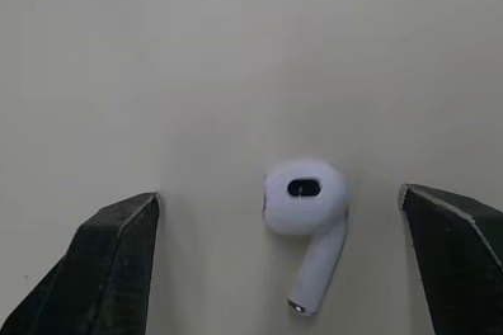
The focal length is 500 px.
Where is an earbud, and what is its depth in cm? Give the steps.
Location: (305, 190)
Edges: (301, 314), (307, 159)
Span in pixels = sqrt((307 - 301)^2 + (314 - 159)^2) = 155 px
Real span: about 3.2 cm
Distance from the camera = focal length * real span / span in pixels = 500 * 3.2 / 155 = 10.3 cm
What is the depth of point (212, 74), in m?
0.106
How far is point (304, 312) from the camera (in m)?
0.102
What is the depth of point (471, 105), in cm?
10.1
